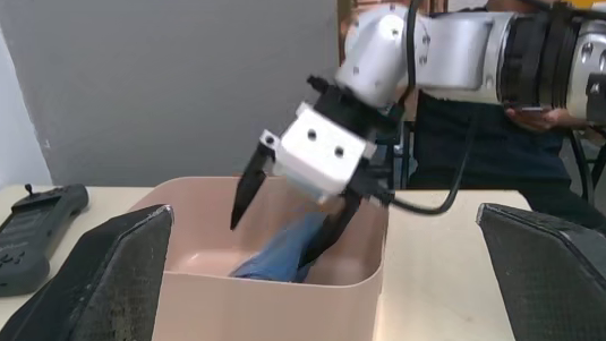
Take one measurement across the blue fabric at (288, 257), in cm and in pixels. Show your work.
Real size ≈ 4.3 cm
Opposite edges: (273, 239), (305, 277)
Size in pixels = sqrt((305 - 273)^2 + (277 - 239)^2) = 50 px
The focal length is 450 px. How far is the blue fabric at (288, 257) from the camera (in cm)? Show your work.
Distance = focal length * real size / size in pixels = 450 * 4.3 / 50 = 38.7 cm
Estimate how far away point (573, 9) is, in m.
0.26
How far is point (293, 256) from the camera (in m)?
0.37
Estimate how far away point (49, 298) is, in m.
0.06
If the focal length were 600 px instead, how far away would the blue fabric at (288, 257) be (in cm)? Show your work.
Distance = focal length * real size / size in pixels = 600 * 4.3 / 50 = 51.6 cm
